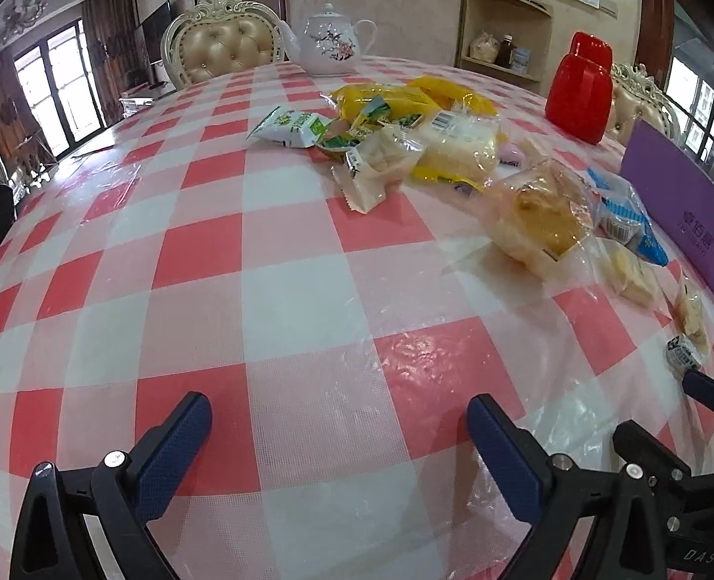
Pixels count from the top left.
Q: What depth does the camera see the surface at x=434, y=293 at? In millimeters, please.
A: About 148 mm.
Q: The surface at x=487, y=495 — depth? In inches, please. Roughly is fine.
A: The depth is 3 in.
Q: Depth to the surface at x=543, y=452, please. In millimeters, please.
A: That's 68 mm.
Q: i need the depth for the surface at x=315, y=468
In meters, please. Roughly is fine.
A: 0.09 m, roughly.
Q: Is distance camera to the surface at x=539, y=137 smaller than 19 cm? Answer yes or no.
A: no
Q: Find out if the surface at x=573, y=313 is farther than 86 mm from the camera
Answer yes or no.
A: yes
